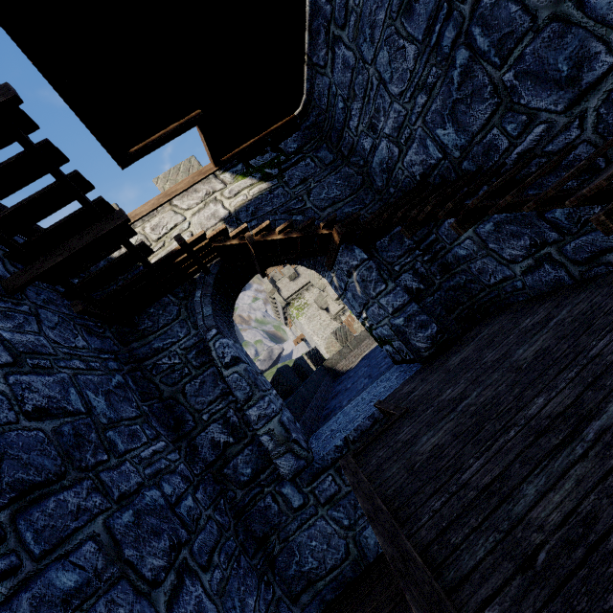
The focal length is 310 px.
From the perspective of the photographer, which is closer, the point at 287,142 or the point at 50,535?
the point at 50,535

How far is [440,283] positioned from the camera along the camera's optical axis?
20.3ft

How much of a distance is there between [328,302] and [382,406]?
3446 cm

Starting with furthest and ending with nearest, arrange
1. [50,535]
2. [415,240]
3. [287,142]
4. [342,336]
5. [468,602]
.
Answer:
[342,336], [287,142], [415,240], [50,535], [468,602]

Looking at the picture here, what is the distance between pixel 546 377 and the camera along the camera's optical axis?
2.68 meters

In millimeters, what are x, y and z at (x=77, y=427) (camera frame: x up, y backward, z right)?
(-1339, -3387, -2535)

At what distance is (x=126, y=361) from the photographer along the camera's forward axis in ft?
17.7

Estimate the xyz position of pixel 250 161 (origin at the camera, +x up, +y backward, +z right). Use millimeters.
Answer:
(3166, -6688, -1223)

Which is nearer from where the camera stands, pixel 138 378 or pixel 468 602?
pixel 468 602

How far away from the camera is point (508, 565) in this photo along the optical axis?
1.51m

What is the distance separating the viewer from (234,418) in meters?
5.53

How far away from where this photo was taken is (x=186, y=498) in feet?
14.1

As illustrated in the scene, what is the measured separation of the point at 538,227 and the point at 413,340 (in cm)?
267

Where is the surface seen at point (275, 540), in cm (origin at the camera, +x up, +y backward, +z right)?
(-390, -511, -52)

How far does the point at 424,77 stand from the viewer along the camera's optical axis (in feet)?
13.6

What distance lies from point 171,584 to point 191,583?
0.33m

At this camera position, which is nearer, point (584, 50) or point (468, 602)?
point (468, 602)

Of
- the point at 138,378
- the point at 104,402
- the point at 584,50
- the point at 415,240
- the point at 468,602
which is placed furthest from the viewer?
the point at 415,240

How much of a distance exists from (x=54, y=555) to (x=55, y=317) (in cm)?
323

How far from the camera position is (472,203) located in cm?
350

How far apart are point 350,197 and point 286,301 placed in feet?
117

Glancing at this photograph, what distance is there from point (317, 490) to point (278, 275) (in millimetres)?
49096

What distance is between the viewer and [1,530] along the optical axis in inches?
83.7
